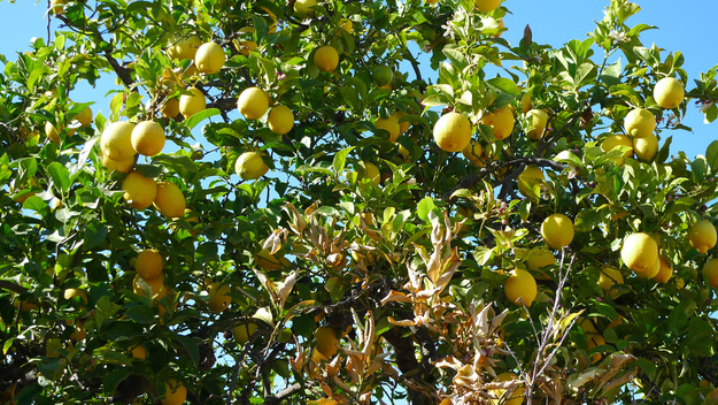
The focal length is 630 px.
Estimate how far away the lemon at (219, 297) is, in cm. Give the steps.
Edge pixels: (218, 282), (218, 313)
Physical size ≈ 14.6 cm
Apparent size = 313 - 282 = 31 px
Distance = focal length · physical size / apparent size = 630 · 14.6 / 31 = 296.7 cm
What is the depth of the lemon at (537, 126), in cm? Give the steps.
Edge pixels: (537, 109), (537, 140)
Physical size ≈ 16.1 cm
Apparent size = 140 - 109 = 31 px
Distance = focal length · physical size / apparent size = 630 · 16.1 / 31 = 327.2 cm
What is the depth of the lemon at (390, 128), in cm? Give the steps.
Edge pixels: (377, 119), (397, 138)
Physical size ≈ 14.7 cm
Apparent size = √((397 - 377)² + (138 - 119)²) = 28 px
Distance = focal length · physical size / apparent size = 630 · 14.7 / 28 = 330.8 cm
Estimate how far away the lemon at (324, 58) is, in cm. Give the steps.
Edge pixels: (327, 45), (327, 72)
Physical size ≈ 14.3 cm
Apparent size = 72 - 45 = 27 px
Distance = focal length · physical size / apparent size = 630 · 14.3 / 27 = 333.7 cm
